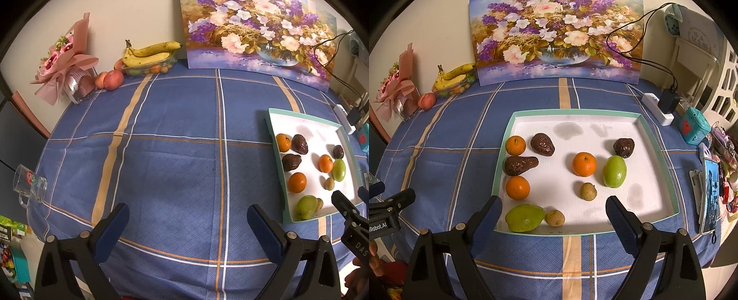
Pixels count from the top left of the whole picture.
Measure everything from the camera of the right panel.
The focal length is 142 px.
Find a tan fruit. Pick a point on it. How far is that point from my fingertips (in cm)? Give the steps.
Where the fingertips would meet: pixel (553, 197), depth ≈ 12.9 cm
Tan fruit: pixel (555, 217), depth ≈ 17.4 cm
Ahead = object depth - fingertip depth = 17.4 - 12.9 = 4.5 cm
Right of the fingertips ≈ 0.2 cm
Down from the fingertips ≈ 4.1 cm
Straight-line distance = sqrt(ahead^2 + right^2 + down^2) = sqrt(4.5^2 + 0.2^2 + 4.1^2) = 6.1 cm
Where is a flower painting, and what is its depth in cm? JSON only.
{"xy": [558, 39], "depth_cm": 32.4}
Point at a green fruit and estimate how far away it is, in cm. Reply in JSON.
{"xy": [525, 218], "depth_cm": 16.4}
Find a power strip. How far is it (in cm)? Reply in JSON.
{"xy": [656, 110], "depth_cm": 29.9}
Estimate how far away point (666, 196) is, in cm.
18.6
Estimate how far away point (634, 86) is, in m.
0.403
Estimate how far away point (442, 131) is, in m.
0.309
